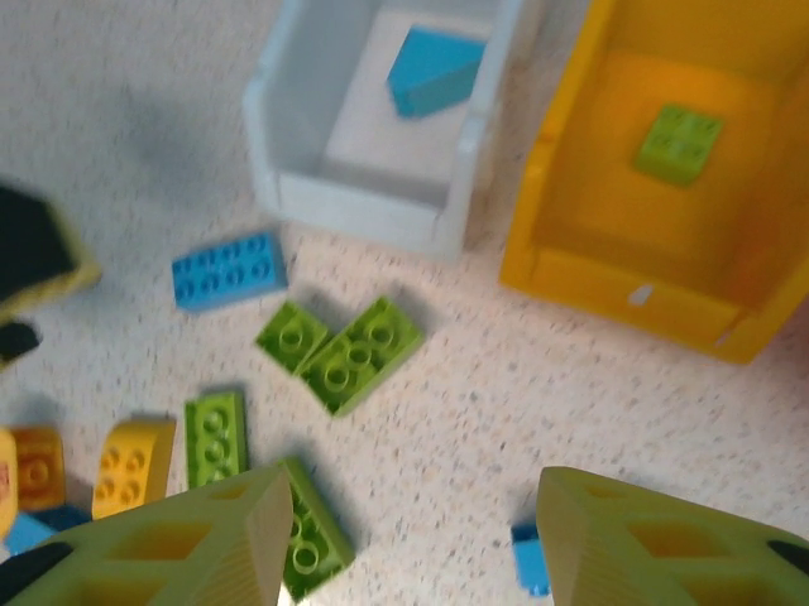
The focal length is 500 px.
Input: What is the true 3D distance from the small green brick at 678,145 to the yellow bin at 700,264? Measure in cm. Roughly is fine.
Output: The distance is about 6 centimetres.
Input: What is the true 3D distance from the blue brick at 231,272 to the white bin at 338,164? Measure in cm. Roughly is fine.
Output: The distance is about 9 centimetres.
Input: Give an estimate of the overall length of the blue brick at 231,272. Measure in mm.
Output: That's around 66 millimetres.
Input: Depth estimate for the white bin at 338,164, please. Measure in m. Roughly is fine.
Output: That's 0.31 metres.
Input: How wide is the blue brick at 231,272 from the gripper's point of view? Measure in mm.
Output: Approximately 34 millimetres.
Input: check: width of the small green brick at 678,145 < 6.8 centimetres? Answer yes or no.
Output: yes
